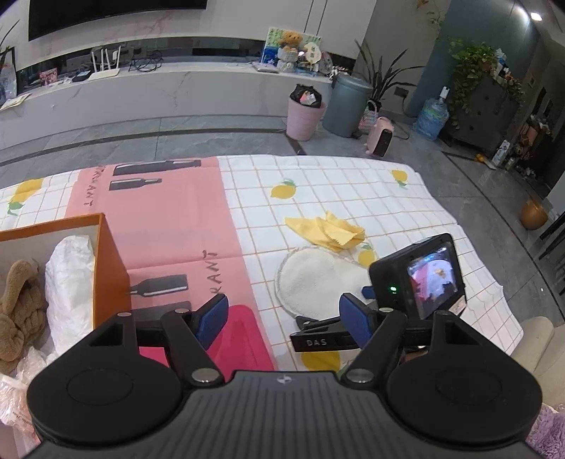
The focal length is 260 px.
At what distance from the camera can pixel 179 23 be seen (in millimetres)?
1119

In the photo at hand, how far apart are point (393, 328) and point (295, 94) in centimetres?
143.0

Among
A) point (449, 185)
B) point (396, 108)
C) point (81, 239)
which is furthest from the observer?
point (396, 108)

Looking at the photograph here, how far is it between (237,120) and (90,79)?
3.203 ft

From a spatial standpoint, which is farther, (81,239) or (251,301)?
(251,301)

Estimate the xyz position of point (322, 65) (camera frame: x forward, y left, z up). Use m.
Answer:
(1.571, -0.268, 1.196)

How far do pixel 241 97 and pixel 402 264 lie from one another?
1576mm

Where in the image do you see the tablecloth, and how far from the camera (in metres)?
(353, 187), 0.530 metres

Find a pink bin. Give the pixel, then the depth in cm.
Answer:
[305, 113], 129.6 cm

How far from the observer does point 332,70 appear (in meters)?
1.60

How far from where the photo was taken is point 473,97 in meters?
1.86

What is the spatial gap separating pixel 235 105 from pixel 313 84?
0.52 metres

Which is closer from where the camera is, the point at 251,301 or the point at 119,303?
the point at 119,303

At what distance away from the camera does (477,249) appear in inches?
47.50

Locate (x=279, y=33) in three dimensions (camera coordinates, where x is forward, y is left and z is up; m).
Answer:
(1.355, 0.029, 1.321)

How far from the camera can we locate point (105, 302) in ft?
0.60

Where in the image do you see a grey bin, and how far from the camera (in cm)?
(346,106), 148.4 cm

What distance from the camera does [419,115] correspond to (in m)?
2.19

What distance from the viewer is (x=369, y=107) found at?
1703 mm

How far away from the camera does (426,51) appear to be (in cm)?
167.6
